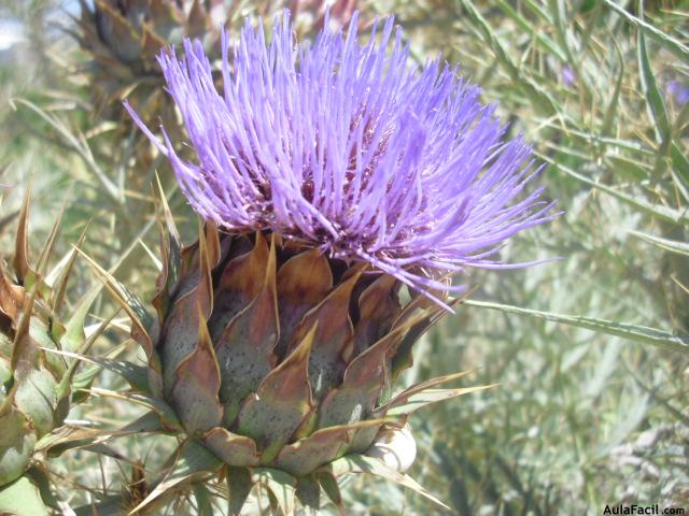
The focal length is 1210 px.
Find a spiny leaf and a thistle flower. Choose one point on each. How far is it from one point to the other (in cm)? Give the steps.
Spiny leaf: at (379, 471), depth: about 17.1 cm
Thistle flower: at (315, 254), depth: about 16.9 cm
Gap across the image: about 3.2 cm
Depth gap = 17.1 - 16.9 = 0.2 cm
Total distance = sqrt(gap across the image^2 + depth gap^2) = sqrt(3.2^2 + 0.2^2) = 3.2 cm
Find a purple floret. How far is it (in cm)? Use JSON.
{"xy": [350, 152], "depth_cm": 17.5}
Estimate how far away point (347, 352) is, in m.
0.173
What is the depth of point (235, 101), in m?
0.179
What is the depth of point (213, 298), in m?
0.174
